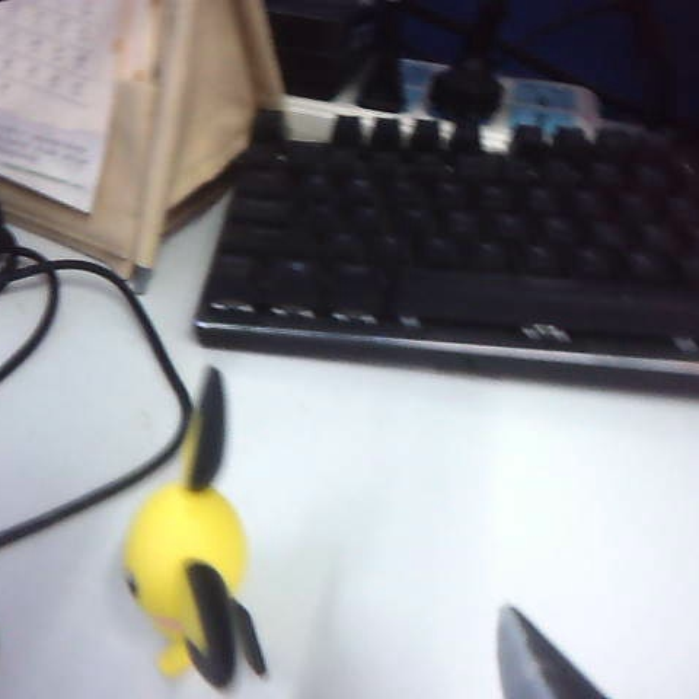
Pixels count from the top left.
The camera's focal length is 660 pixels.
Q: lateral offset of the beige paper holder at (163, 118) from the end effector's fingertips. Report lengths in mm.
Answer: 49 mm to the left.
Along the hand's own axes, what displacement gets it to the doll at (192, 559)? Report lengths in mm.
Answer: 15 mm to the left, 30 mm down, 38 mm forward.
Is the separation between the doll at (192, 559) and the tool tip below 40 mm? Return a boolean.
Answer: False
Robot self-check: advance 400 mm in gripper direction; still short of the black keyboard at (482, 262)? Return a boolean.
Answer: False
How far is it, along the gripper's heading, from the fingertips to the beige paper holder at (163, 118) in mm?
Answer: 208 mm.
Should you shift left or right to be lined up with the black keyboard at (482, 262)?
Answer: Right.
